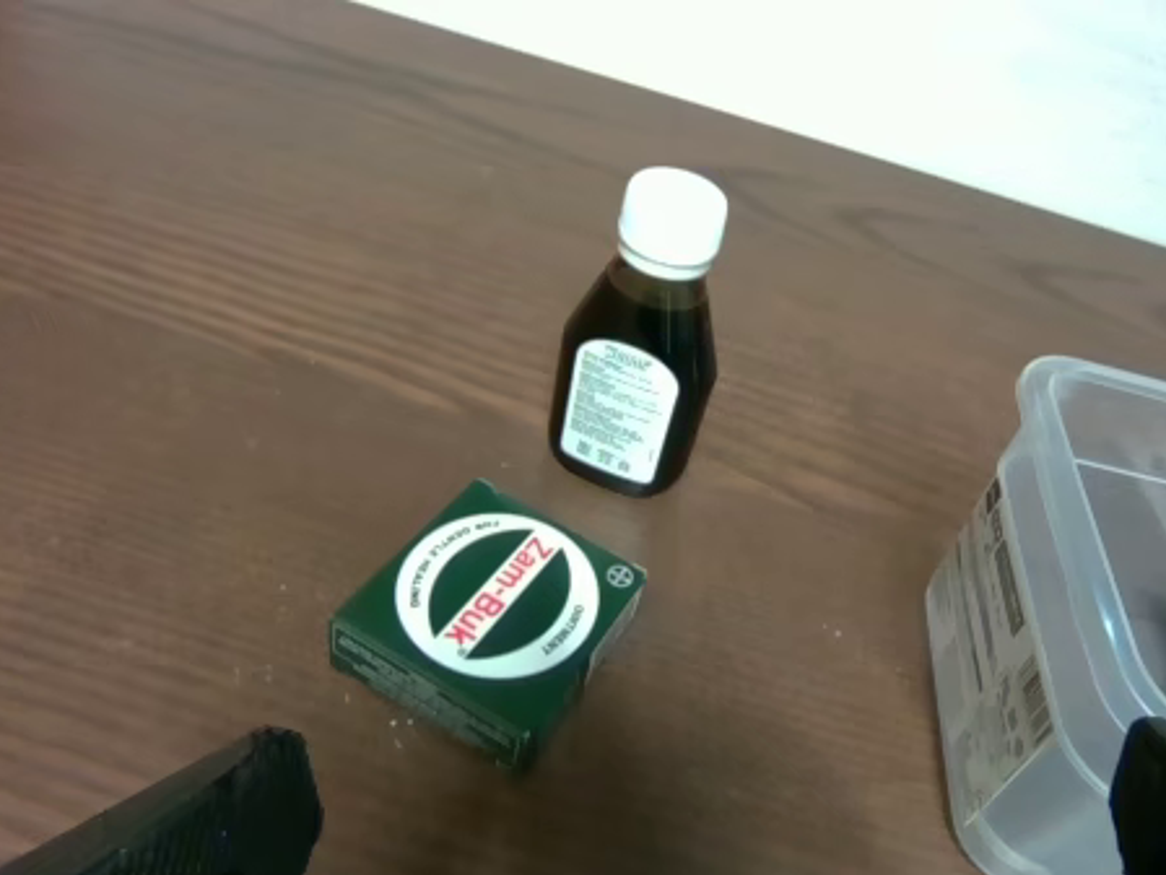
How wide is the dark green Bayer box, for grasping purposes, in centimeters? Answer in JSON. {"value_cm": 6.4}
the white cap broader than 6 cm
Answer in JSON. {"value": false}
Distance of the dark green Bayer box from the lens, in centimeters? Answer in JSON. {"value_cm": 22.9}
